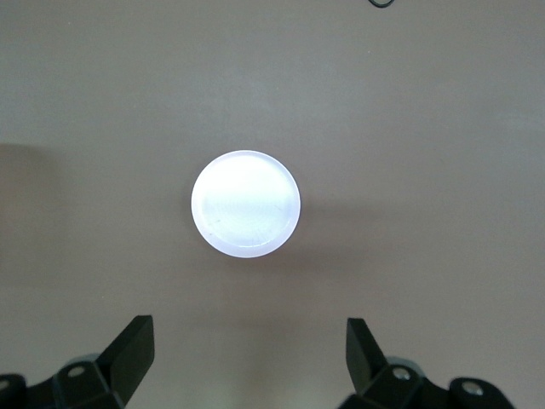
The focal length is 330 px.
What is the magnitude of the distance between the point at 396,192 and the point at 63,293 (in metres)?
0.631

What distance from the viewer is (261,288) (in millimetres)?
601

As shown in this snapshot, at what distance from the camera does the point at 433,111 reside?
1.784ft

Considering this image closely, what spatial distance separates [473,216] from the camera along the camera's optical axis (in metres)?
0.574

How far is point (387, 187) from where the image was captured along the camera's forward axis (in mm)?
567

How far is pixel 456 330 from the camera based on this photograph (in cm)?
60.9

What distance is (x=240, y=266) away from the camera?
59.5 cm

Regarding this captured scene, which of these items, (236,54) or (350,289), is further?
(350,289)

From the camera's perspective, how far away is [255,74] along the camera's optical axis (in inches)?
21.08

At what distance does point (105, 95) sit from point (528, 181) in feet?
2.403

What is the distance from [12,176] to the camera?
1.864ft

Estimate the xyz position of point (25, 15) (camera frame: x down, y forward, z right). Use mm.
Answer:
(-302, 521, -396)

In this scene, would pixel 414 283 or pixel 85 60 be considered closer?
pixel 85 60

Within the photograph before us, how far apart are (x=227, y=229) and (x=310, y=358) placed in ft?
0.961

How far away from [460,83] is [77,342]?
0.825 m

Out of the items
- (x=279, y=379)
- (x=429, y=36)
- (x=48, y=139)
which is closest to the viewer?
(x=429, y=36)

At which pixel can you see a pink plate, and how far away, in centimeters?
(246, 204), 56.6 centimeters

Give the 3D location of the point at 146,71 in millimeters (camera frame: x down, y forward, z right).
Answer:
(-220, 535, -209)
